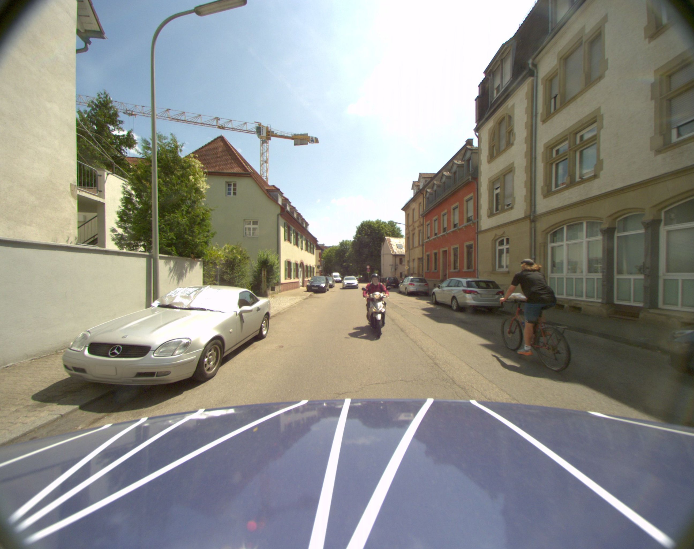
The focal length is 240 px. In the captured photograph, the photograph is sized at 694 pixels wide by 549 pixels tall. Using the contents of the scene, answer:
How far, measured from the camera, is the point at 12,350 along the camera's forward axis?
3833 millimetres

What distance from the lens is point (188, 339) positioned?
11.7ft

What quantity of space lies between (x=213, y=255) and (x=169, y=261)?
9.03 feet

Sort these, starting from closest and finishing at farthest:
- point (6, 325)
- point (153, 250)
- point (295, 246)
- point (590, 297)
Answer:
1. point (6, 325)
2. point (153, 250)
3. point (590, 297)
4. point (295, 246)

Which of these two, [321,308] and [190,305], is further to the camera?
[321,308]

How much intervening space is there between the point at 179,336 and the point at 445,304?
10.5 metres

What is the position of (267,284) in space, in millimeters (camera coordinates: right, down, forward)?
(-5537, 497, 16652)

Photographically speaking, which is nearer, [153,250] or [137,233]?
[153,250]

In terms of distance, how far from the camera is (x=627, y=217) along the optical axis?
759 cm

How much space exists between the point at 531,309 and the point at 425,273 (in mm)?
23635

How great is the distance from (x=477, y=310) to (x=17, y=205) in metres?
13.9

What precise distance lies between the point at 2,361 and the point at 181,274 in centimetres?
431

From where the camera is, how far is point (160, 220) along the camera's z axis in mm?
7563

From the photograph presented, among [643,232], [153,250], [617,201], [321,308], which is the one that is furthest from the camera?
[321,308]

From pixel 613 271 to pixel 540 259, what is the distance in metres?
2.92

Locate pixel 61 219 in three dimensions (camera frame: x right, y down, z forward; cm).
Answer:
(-821, -164, 698)

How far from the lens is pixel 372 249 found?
53.6m

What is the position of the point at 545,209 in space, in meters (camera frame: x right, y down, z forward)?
(8.59, -2.95, 10.64)

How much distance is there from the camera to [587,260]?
9063 mm

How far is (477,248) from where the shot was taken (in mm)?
16150

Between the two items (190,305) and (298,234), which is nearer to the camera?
(190,305)

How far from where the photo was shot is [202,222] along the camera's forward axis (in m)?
8.52

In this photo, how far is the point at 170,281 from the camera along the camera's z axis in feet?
24.0
